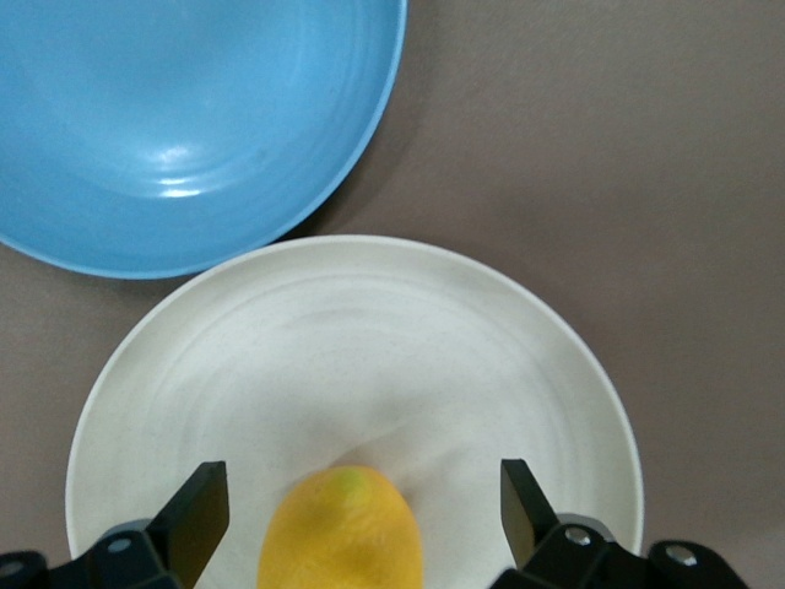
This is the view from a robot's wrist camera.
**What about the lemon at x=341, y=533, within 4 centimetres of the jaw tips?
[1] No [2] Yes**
[2] Yes

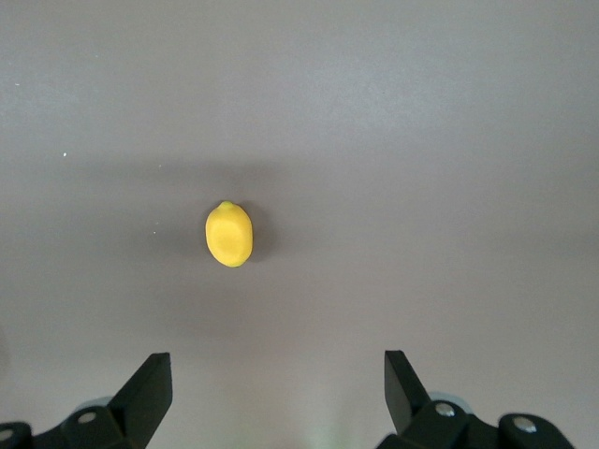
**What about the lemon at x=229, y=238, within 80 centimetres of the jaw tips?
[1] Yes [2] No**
[1] Yes

